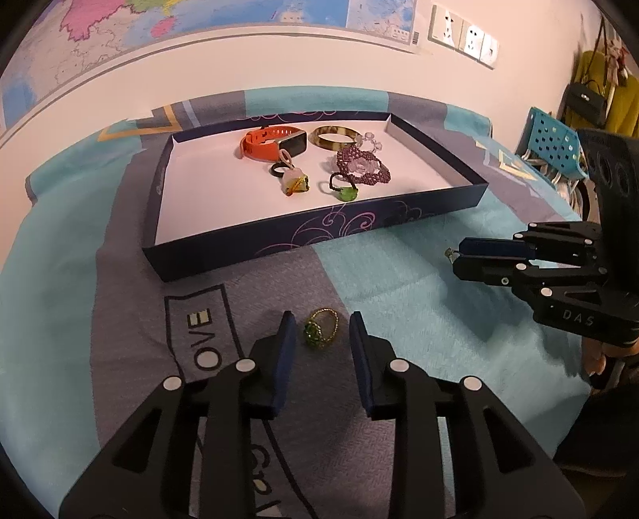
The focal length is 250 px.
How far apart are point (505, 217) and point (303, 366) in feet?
0.863

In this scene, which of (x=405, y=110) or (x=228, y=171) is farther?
(x=405, y=110)

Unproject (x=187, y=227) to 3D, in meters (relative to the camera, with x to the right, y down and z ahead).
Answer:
(-0.100, -0.023, 0.162)

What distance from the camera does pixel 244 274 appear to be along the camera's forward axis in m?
0.146

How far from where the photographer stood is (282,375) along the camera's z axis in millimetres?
79

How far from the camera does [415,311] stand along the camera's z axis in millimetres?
141

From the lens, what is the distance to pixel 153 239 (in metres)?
0.126

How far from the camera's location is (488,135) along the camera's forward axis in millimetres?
493

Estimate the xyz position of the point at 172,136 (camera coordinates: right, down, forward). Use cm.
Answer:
(-16.7, -13.6, 21.3)

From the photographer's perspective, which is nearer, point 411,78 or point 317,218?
point 317,218

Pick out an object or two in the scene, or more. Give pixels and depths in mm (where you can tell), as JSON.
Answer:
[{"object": "purple bead bracelet", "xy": [363, 167]}, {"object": "orange watch", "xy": [276, 142], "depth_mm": 211}, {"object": "blue basket", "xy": [552, 144]}, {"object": "green-stone ring", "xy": [343, 191]}, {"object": "green stone", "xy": [321, 329], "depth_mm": 129}, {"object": "brown bangle", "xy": [333, 136]}]

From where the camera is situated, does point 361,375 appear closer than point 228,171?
Yes

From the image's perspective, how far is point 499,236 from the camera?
198mm

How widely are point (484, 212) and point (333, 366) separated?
0.739ft

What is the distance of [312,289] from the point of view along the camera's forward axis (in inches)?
5.69

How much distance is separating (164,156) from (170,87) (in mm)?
176

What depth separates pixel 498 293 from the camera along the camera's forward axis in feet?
0.503

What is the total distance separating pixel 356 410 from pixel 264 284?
88 mm
